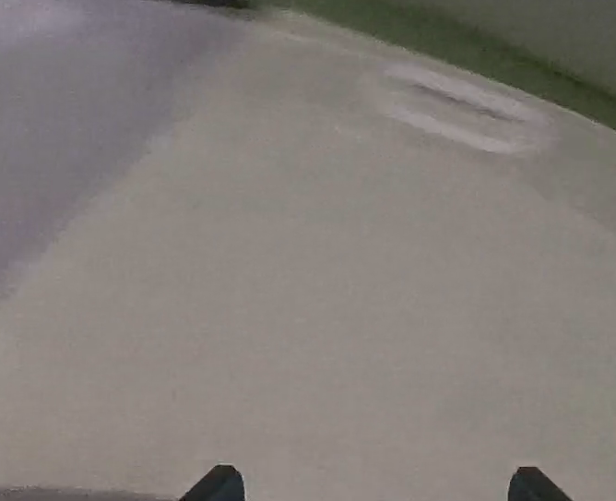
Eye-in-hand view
The camera is separated from the spot at pixel (604, 58) by 14.5 in.
The direct distance between the spot at pixel (604, 58) and the spot at pixel (53, 17) works out to 12.8 in.
Of the spot at pixel (615, 123) and the spot at pixel (412, 208), the camera is closer to the spot at pixel (412, 208).
The actual distance between the spot at pixel (489, 226) and the spot at pixel (412, 208) is close to 1.3 in.
